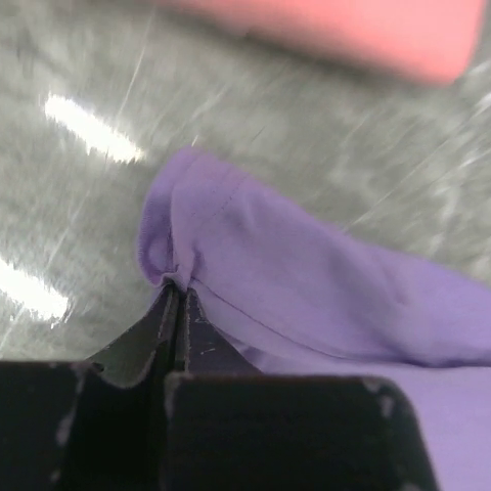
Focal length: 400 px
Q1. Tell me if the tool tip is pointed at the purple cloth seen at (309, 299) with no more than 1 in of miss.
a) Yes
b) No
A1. b

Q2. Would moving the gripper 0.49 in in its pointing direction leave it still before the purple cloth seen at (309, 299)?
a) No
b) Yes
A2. b

